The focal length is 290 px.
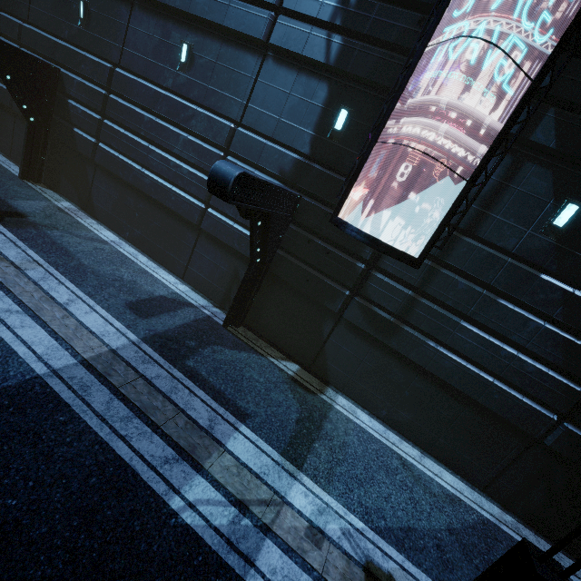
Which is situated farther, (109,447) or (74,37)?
(74,37)

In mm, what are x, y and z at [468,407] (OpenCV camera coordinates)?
(5013, 3278, 8164)

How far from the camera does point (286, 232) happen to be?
30.4 ft

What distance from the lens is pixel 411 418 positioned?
8.82 meters

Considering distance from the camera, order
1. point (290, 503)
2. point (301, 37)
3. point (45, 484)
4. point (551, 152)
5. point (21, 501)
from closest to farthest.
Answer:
1. point (21, 501)
2. point (45, 484)
3. point (290, 503)
4. point (551, 152)
5. point (301, 37)

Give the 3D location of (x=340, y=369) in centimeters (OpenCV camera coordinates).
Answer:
(164, 259, 947)

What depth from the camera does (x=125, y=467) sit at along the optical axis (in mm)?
4805

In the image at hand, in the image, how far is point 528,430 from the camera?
750cm

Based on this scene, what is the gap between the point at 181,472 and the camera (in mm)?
5137

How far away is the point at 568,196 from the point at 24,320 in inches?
498

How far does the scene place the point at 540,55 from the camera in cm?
638

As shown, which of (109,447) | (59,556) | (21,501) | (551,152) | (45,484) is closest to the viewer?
(59,556)

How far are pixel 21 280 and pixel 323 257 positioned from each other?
319 inches

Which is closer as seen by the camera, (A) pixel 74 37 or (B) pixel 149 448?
(B) pixel 149 448

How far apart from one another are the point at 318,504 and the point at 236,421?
2349 mm

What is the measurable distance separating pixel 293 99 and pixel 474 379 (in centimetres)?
953

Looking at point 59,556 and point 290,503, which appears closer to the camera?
point 59,556

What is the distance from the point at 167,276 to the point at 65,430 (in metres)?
7.05

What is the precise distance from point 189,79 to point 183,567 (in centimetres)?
1281

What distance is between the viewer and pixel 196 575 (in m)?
4.04

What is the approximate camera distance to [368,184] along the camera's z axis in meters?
8.52

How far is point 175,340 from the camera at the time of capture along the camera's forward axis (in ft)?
26.7

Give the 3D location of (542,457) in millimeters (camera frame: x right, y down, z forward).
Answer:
(6643, 4393, 7660)
